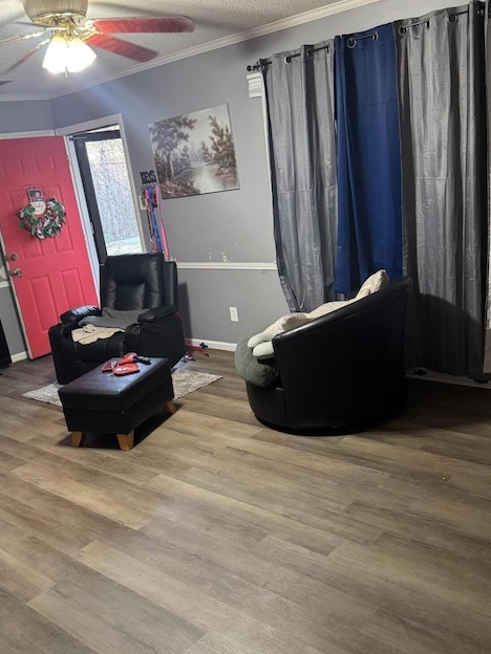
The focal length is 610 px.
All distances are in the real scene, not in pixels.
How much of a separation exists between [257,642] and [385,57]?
3.29 meters

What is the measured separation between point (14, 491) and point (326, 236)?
260 cm

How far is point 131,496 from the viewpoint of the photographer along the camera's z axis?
3130mm

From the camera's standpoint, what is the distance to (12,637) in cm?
220

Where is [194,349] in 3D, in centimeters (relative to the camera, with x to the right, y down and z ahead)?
(-46, 21, 553)

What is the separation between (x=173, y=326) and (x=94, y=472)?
1.76 metres

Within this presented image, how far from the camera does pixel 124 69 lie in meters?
5.19

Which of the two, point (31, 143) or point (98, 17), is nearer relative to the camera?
point (98, 17)

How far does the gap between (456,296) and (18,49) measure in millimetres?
3087

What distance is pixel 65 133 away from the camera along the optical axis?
6164 millimetres

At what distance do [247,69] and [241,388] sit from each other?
89.8 inches

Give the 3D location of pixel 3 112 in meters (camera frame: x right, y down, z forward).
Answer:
(-2.25, -1.99, 5.83)

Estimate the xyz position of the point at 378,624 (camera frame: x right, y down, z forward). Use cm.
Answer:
(46, 102, 206)

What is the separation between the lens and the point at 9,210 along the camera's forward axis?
18.8 feet

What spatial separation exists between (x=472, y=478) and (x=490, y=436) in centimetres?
47

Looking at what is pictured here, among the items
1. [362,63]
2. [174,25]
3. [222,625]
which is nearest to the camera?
[222,625]

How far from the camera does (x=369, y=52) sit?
384 cm

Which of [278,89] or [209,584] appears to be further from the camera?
[278,89]

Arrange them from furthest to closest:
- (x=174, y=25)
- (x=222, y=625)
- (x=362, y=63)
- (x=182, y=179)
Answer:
1. (x=182, y=179)
2. (x=362, y=63)
3. (x=174, y=25)
4. (x=222, y=625)

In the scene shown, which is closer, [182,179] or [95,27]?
[95,27]

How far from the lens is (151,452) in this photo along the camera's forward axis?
3597 mm

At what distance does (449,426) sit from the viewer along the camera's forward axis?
344 cm

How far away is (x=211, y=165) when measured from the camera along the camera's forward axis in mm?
4962
